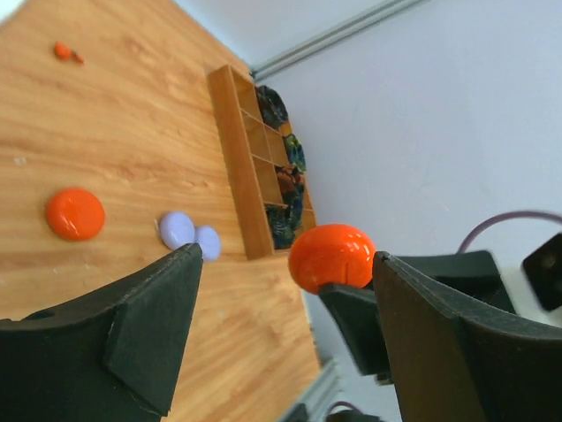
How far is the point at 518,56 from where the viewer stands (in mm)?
673

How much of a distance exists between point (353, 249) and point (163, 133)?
0.38 m

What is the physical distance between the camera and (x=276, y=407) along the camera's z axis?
52.0 cm

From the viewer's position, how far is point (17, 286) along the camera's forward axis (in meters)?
0.26

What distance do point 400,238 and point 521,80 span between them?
1.286 feet

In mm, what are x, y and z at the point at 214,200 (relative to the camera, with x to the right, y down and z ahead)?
(-103, -16, 537)

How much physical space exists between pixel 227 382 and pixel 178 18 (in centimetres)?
59.1

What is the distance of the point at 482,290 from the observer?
0.23 m

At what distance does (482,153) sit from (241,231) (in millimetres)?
509

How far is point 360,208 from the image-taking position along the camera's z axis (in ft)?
2.58

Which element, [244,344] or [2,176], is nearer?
[2,176]

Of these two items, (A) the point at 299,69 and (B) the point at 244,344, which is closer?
(B) the point at 244,344

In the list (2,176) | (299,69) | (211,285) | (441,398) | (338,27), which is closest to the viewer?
(441,398)

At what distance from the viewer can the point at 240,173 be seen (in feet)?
1.93

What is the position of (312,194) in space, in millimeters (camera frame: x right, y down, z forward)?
(76, -40, 836)

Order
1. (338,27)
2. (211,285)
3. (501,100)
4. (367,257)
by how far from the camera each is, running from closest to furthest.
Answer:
(367,257)
(211,285)
(501,100)
(338,27)

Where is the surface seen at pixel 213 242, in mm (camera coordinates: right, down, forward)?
(-91, 43, 466)

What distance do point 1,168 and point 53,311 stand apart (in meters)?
0.27

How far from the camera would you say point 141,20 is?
1.654 ft

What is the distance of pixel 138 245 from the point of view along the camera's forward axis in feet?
1.25

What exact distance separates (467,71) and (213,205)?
1.958 ft

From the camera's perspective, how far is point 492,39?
695 mm

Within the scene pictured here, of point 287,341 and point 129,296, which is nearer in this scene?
point 129,296
